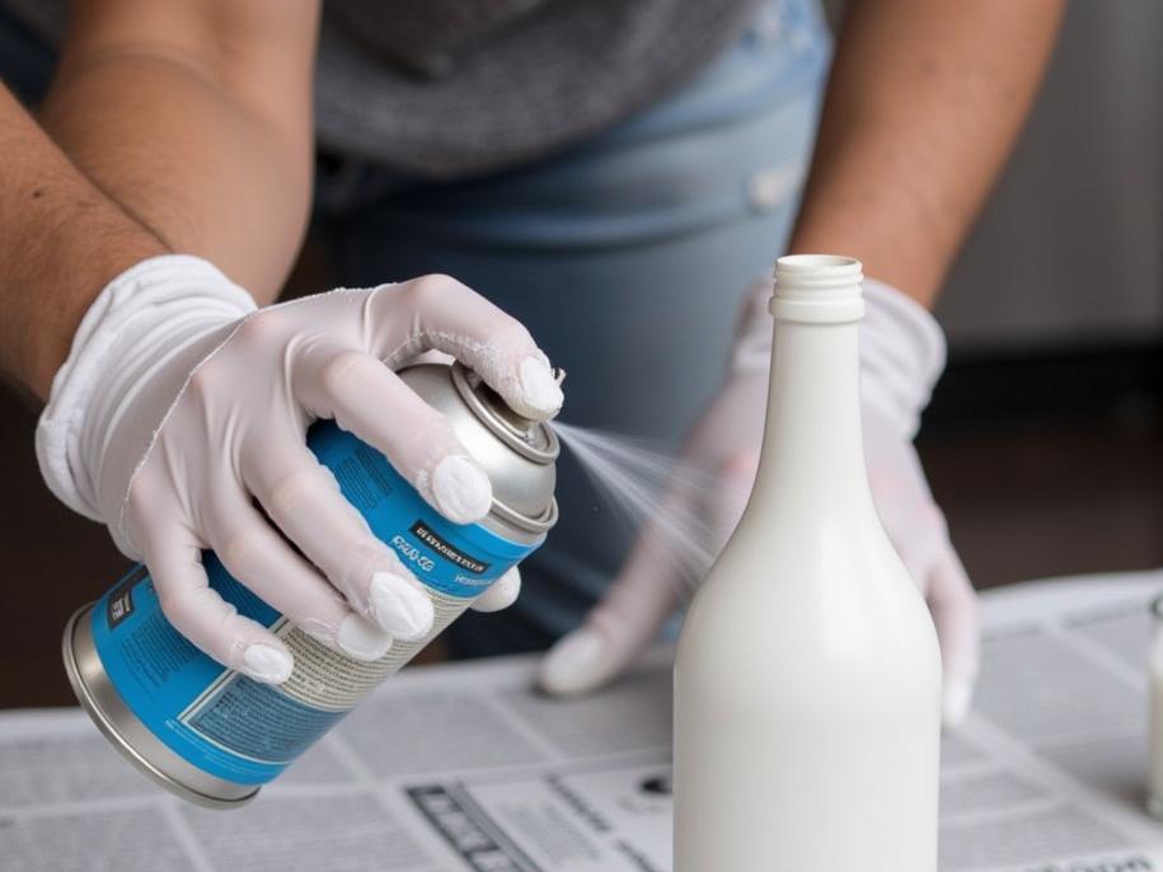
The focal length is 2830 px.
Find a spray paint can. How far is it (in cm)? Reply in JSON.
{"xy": [326, 684], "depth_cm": 89.8}
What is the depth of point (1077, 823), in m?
1.20
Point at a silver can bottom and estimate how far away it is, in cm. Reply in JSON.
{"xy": [137, 730], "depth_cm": 91.2}
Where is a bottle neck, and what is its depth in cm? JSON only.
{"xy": [814, 420], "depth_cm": 85.3}
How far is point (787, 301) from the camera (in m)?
0.84
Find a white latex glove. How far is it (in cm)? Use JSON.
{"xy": [244, 459], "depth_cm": 91.1}
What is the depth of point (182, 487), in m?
0.93
